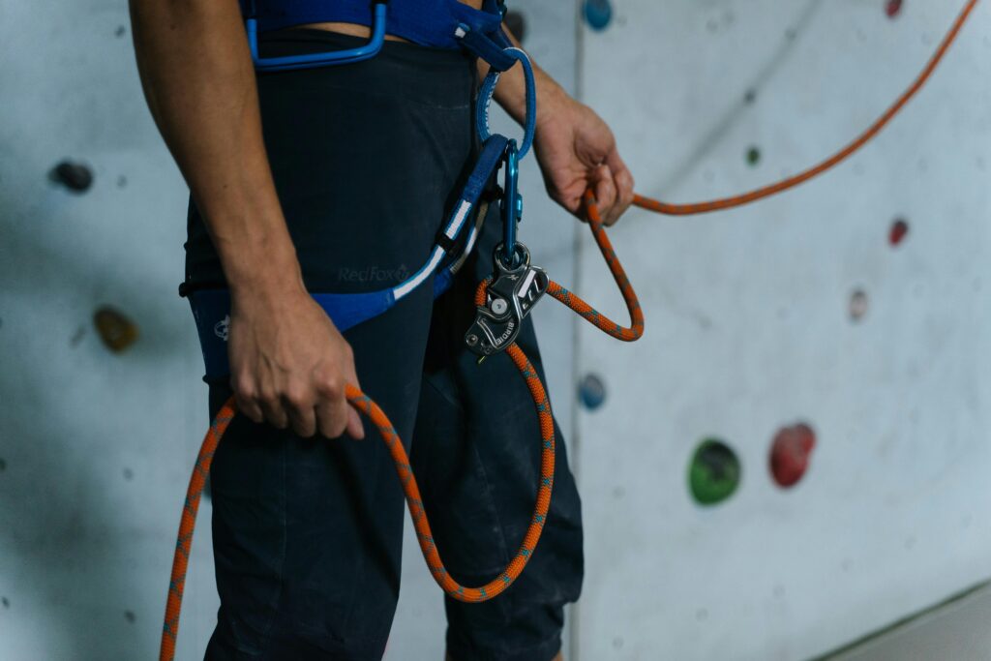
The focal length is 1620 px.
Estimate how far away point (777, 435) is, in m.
2.207
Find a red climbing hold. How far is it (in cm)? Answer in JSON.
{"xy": [791, 454], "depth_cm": 224.3}
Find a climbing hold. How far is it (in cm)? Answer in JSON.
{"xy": [713, 471], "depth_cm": 211.4}
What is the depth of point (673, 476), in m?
2.046
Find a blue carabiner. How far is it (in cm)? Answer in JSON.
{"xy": [510, 203], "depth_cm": 121.7}
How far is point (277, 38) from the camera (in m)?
1.118
